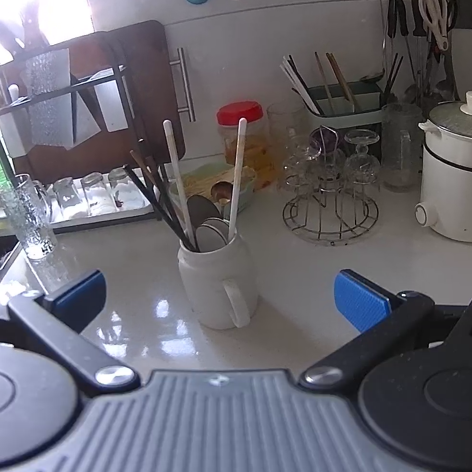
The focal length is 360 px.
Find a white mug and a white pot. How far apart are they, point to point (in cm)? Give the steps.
White mug: pixel (218, 279), depth ≈ 38.9 cm
White pot: pixel (464, 205), depth ≈ 43.2 cm
Offset in the image plane ≈ 36.7 cm
Depth offset = 43.2 - 38.9 = 4.3 cm
Distance = √(offset in the image plane² + depth offset²) = √(36.7² + 4.3²) = 37.0 cm
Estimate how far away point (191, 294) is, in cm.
41.6
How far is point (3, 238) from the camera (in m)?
0.760
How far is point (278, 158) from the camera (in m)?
0.730
